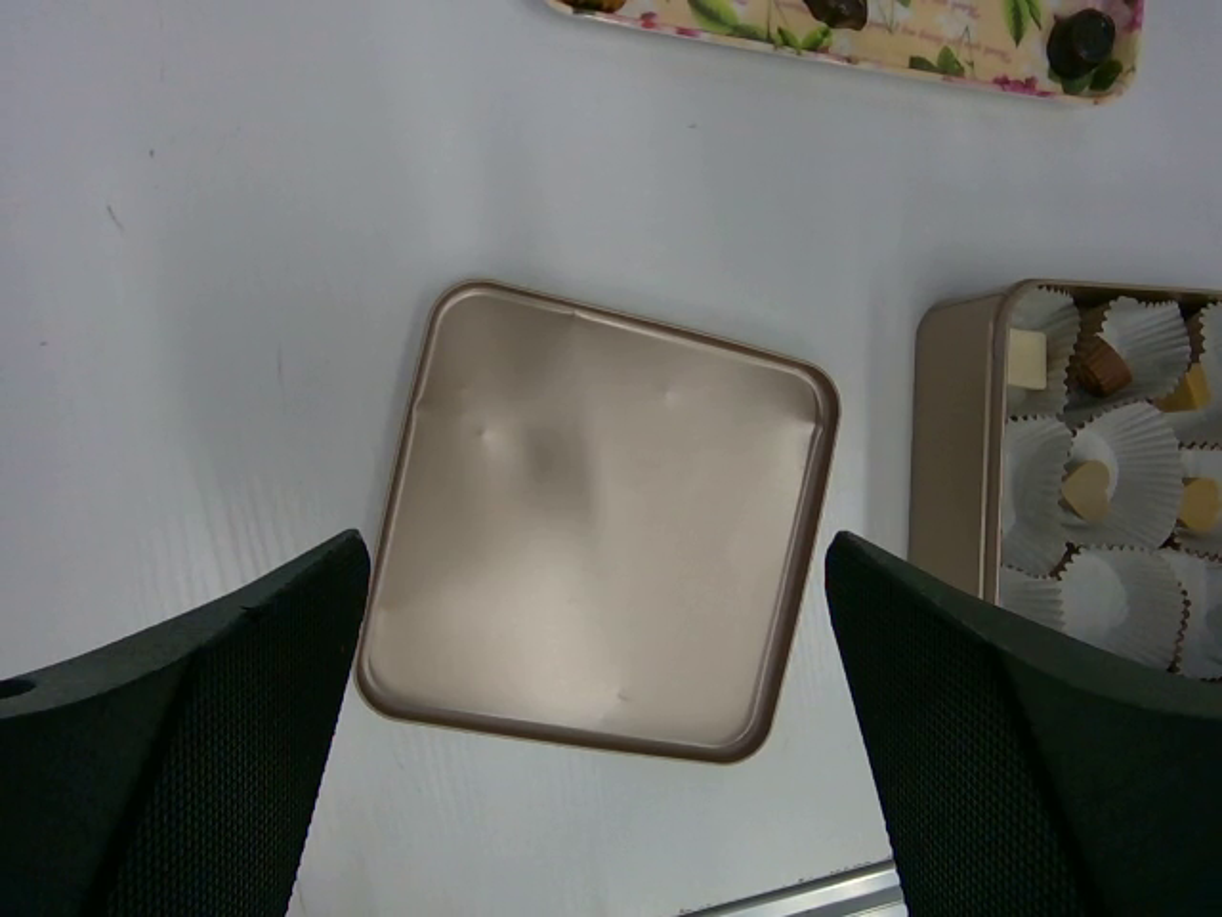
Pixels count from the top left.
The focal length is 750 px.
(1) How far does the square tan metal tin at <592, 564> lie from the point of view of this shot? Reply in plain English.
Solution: It's about 33.0cm away.
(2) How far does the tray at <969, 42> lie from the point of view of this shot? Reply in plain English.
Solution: It's about 35.1cm away.
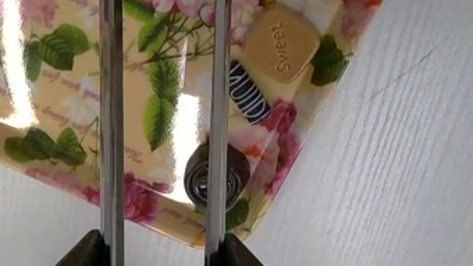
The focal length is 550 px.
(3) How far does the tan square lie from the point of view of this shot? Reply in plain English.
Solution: It's about 20.7cm away.
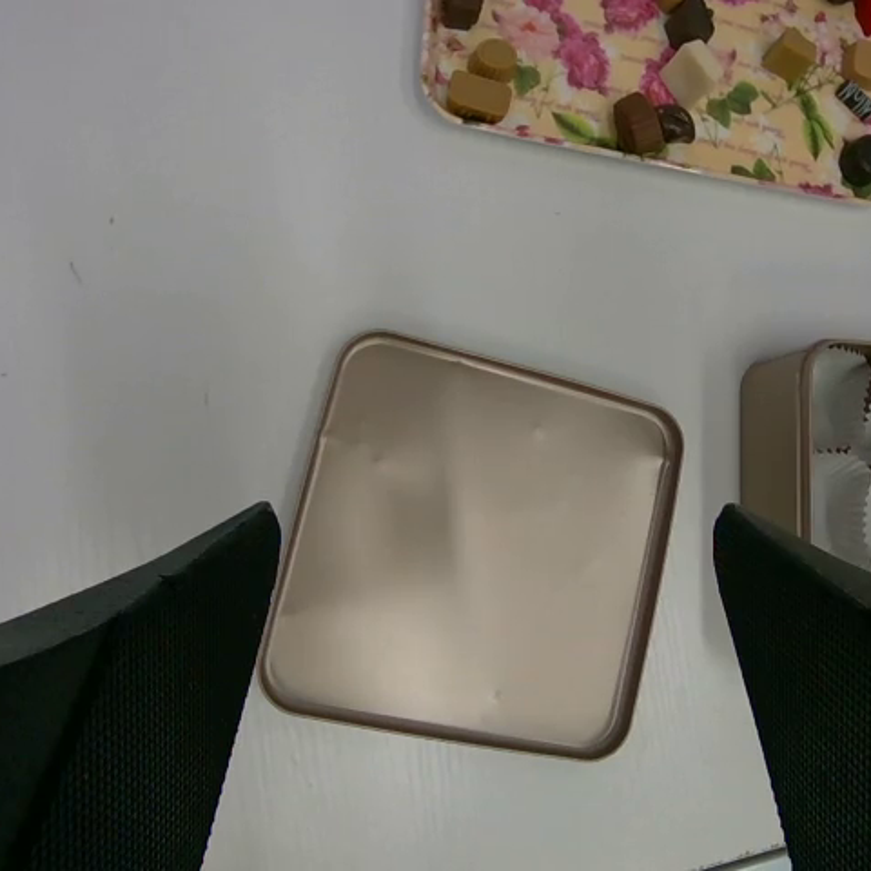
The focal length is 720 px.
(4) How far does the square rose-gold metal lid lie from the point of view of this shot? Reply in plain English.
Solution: It's about 35.8cm away.
